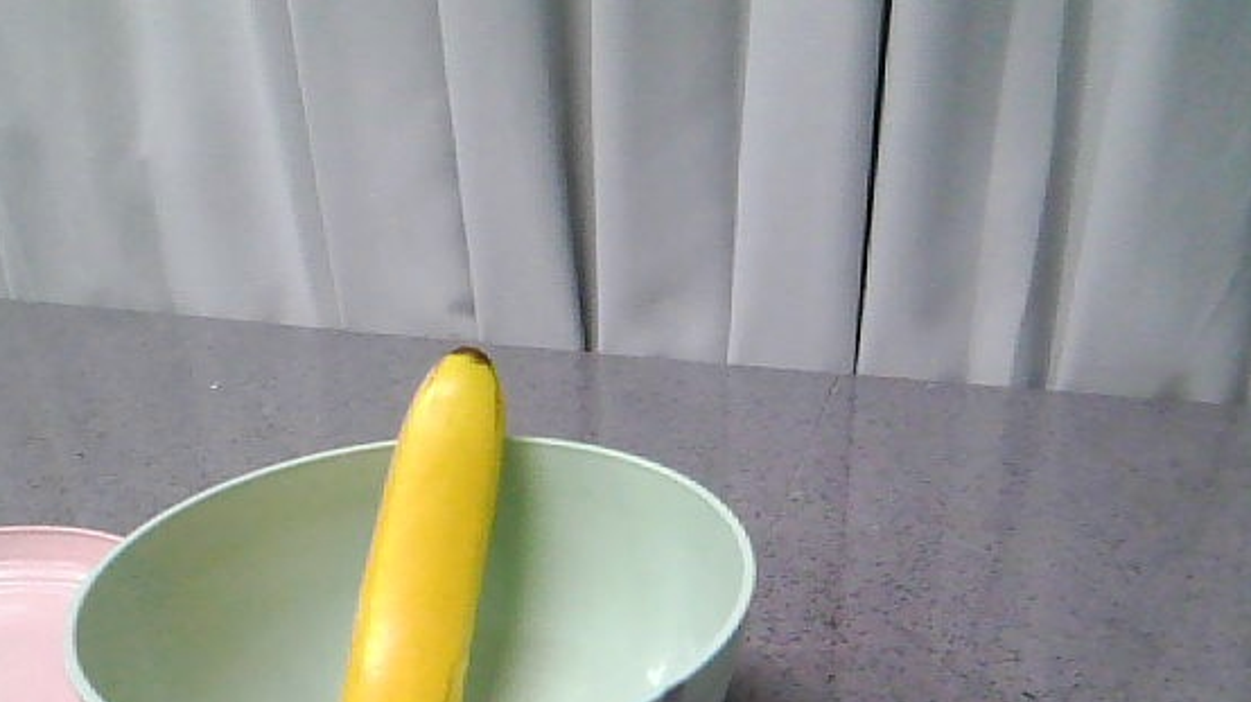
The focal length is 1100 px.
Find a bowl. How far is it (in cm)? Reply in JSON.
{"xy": [213, 624], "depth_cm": 38.0}
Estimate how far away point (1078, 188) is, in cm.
67.6
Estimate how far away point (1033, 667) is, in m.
0.444
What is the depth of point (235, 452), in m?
0.658
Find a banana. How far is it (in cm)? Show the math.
Location: (403, 691)
Opposite edges: (370, 550), (484, 569)
Apparent span = sqrt((484 - 370)^2 + (569 - 550)^2) = 116 px
Real span: about 3.8 cm
Depth = focal length * real span / apparent span = 1100 * 3.8 / 116 = 36.0 cm
